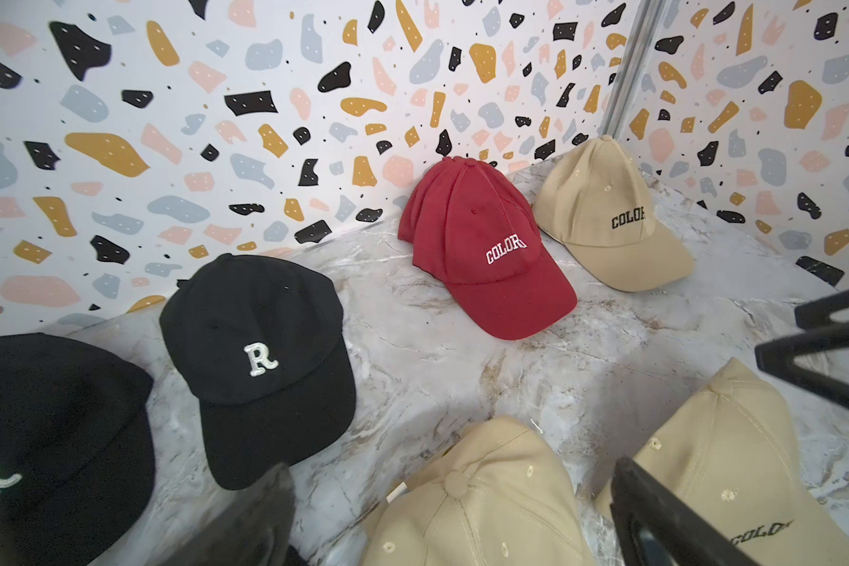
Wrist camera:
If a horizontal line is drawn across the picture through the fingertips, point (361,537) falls below it.
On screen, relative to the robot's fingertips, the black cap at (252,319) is higher.
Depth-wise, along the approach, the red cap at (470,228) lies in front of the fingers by 347 mm.
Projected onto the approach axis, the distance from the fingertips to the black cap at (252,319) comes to 224 mm.
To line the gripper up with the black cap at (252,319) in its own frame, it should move 207 mm to the left and 82 mm down.
